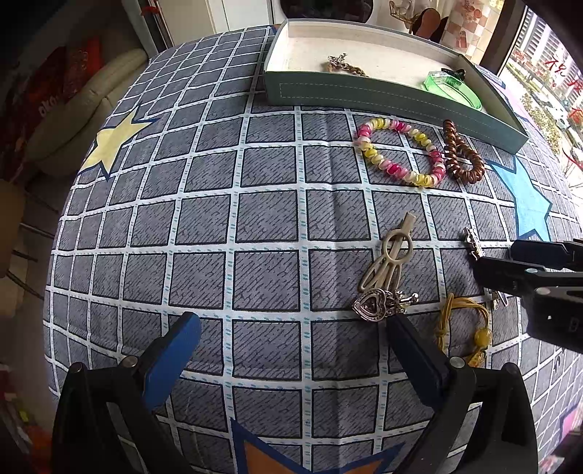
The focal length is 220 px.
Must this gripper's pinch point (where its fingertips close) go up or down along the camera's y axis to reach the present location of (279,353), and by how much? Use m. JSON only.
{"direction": "down", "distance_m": 0.020}

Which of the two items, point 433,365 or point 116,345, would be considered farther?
point 116,345

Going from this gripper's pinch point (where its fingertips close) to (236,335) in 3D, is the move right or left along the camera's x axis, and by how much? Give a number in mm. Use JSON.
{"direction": "left", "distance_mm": 31}

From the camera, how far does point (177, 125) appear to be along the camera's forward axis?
0.557 feet

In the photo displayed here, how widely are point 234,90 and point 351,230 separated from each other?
0.184m

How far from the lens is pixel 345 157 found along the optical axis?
0.146 m

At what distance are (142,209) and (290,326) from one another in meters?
0.138

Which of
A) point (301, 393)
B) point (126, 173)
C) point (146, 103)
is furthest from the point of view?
point (146, 103)

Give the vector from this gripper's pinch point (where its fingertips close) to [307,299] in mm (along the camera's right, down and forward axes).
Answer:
(7, -8, -12)

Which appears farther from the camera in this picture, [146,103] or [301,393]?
[146,103]

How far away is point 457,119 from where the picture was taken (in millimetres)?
141

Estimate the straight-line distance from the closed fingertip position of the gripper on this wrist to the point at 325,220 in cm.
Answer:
5.5

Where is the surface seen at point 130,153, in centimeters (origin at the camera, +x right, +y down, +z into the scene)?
(-16.3, -9.5, 16.5)

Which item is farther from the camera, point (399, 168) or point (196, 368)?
point (399, 168)

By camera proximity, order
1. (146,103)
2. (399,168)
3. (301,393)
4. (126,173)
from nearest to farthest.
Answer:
(301,393), (399,168), (126,173), (146,103)

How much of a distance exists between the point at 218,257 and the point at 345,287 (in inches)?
2.96

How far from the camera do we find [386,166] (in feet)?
0.447

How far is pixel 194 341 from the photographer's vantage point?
9.6 centimetres

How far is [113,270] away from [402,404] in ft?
0.706

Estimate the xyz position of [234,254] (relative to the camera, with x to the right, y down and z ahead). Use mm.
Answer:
(-35, 3, 128)

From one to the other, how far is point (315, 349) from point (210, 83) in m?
0.276

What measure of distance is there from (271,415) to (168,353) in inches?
2.67

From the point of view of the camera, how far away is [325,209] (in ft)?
0.441

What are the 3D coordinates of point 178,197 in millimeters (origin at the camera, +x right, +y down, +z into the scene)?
(-82, -37, 142)

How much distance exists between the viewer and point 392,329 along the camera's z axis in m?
0.100

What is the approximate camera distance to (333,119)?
0.158 m

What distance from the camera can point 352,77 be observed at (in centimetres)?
13.0
